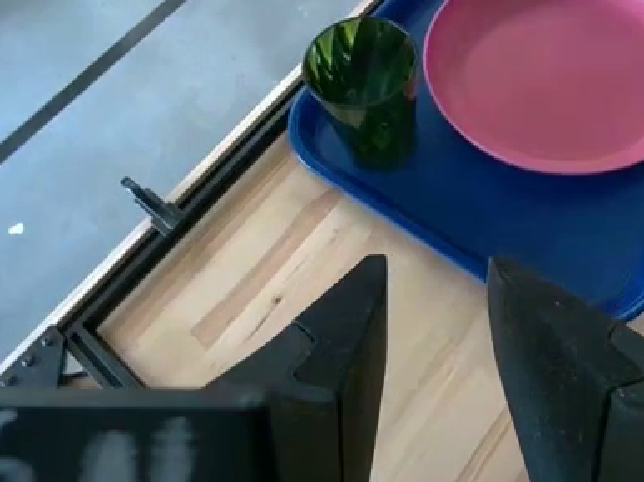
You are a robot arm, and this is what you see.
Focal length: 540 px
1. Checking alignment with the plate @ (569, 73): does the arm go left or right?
right
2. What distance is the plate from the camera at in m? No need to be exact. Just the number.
0.51
